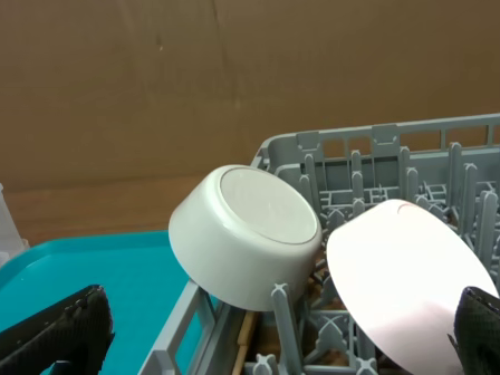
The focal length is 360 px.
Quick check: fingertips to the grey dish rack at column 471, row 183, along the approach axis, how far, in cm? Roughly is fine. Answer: 25 cm.
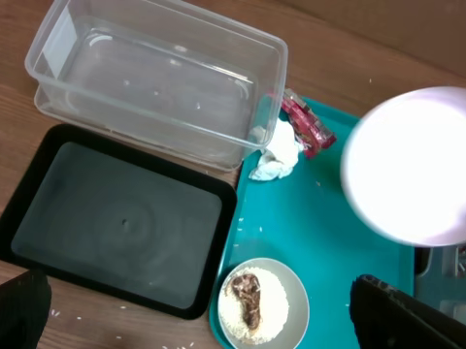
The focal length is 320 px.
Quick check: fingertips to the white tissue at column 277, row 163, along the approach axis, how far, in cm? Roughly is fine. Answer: 36 cm.
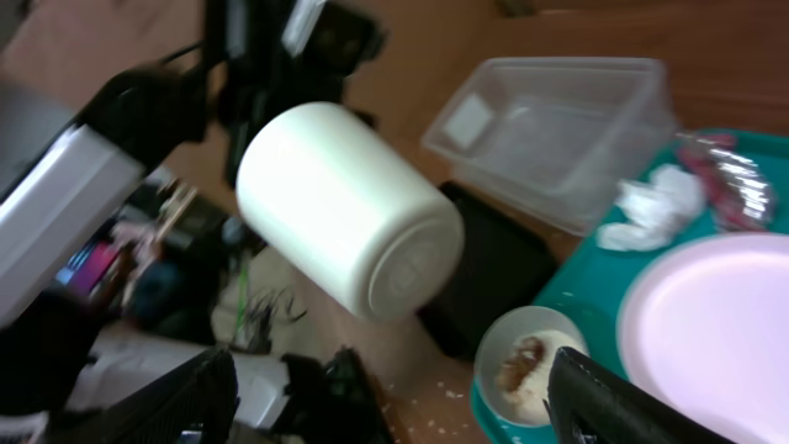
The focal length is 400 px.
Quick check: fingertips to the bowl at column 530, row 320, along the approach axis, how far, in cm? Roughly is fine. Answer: 28 cm.
